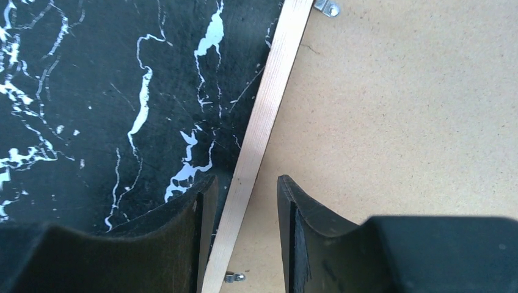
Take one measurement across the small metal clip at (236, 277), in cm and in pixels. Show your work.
Real size ≈ 1.6 cm
Endpoints: (224, 277), (245, 277)
Apparent size = 245 - 224 = 21 px
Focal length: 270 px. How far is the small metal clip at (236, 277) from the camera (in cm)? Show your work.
Depth = focal length × real size / apparent size = 270 × 1.6 / 21 = 20.6 cm
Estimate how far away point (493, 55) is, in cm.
15.4
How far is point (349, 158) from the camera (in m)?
0.176
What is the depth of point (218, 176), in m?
0.194
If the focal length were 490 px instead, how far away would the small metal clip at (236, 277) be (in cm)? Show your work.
Depth = focal length × real size / apparent size = 490 × 1.6 / 21 = 37.3 cm
